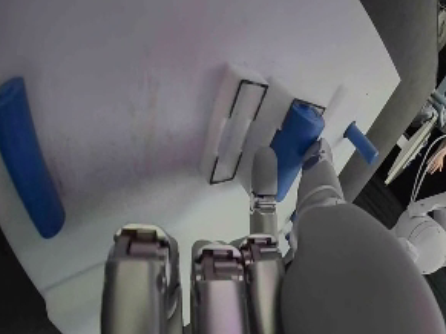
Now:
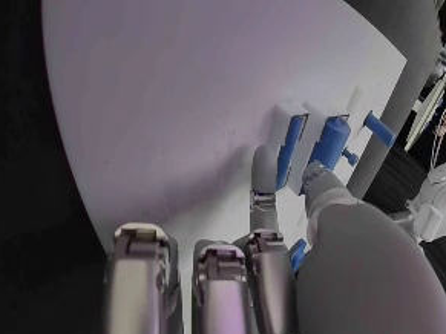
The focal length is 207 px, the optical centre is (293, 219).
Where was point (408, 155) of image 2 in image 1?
[387, 189]
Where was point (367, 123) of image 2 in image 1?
[348, 134]
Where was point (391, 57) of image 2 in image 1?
[385, 69]
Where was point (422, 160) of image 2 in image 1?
[401, 196]
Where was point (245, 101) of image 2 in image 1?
[180, 44]
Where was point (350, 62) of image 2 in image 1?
[335, 48]
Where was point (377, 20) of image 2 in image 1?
[374, 14]
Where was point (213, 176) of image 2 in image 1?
[129, 139]
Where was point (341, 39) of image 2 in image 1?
[326, 12]
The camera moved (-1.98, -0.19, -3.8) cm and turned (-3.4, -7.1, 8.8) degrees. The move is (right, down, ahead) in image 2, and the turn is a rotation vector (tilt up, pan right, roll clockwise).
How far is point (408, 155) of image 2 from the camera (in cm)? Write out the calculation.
In image 1: (387, 189)
Lens distortion: too large to triangulate
Estimated depth ≈ 223.4 cm
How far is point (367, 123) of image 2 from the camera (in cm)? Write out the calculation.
In image 1: (348, 134)
Lens distortion: too large to triangulate
Estimated depth ≈ 25.3 cm
